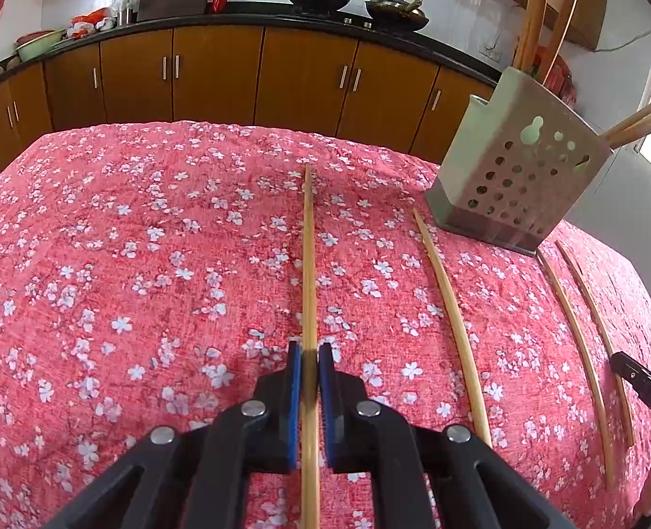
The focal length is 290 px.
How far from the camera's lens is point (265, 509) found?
0.081m

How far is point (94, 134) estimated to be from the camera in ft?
0.771

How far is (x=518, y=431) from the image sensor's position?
0.121 m

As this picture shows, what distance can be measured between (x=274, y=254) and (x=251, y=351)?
0.209 feet

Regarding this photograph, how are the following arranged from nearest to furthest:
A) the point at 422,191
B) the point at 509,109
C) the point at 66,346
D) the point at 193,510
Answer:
the point at 193,510, the point at 66,346, the point at 509,109, the point at 422,191

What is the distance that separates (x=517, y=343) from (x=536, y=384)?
1.32 inches

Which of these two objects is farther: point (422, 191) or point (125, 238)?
point (422, 191)

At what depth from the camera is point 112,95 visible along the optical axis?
934 millimetres

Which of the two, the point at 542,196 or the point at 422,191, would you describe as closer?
the point at 542,196

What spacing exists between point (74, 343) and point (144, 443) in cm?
9.0

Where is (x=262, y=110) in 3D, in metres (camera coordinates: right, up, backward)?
(-0.271, 0.698, -1.166)

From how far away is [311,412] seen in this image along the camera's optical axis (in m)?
0.111

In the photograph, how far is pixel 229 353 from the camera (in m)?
0.124

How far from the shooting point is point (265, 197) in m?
0.207

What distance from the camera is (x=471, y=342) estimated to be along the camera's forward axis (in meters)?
0.159

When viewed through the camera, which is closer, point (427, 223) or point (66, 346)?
point (66, 346)

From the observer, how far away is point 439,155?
140.6 centimetres

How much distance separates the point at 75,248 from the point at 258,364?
0.470 feet

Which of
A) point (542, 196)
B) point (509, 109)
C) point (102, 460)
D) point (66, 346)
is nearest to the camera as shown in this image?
point (102, 460)

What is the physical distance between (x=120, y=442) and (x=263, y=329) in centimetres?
8.7

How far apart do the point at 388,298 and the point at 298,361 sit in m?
0.078

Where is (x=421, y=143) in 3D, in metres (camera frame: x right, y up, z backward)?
(0.494, 0.621, -1.349)

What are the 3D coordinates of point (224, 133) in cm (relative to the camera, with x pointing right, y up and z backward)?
(-10.1, 13.6, -26.7)
